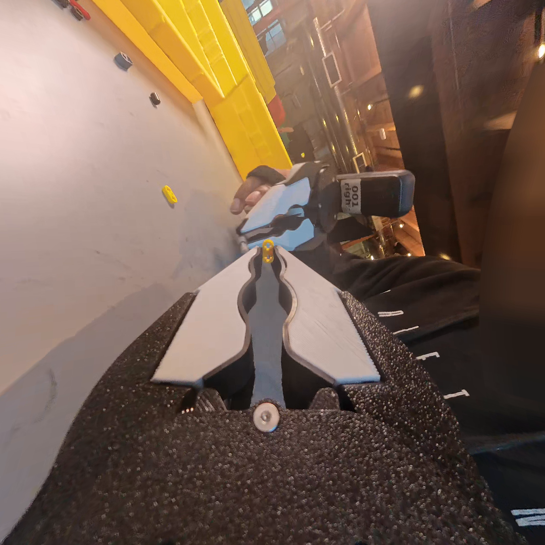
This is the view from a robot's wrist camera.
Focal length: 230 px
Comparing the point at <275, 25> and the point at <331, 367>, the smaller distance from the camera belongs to the point at <331, 367>.
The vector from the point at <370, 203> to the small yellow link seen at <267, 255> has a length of 171 millimeters.
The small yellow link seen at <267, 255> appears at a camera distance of 143 millimeters.
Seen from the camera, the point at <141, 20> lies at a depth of 227 millimeters.
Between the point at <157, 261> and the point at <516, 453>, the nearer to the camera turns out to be the point at <157, 261>.
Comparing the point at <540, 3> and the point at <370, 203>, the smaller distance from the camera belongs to the point at <370, 203>.
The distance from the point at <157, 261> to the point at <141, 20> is 258 millimeters.
